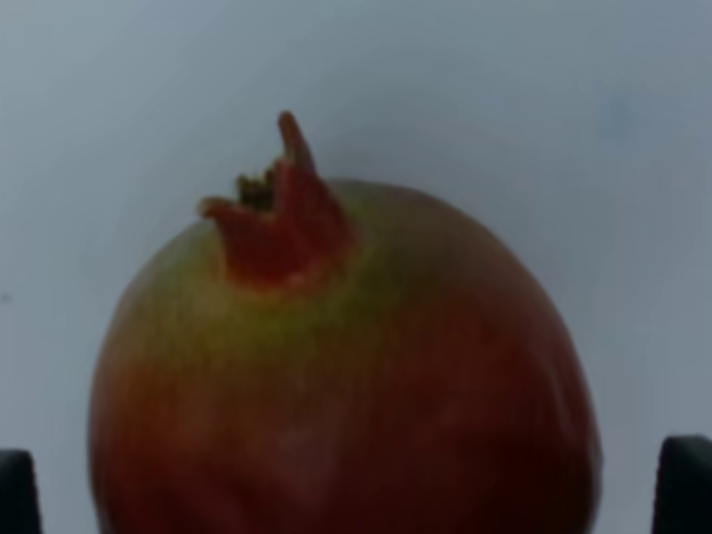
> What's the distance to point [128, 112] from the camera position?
5.8 inches
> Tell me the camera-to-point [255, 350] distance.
3.9 inches
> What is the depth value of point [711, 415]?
7.5 inches
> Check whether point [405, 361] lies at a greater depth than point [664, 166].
no
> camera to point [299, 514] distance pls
3.8 inches
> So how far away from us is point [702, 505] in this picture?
3.9 inches
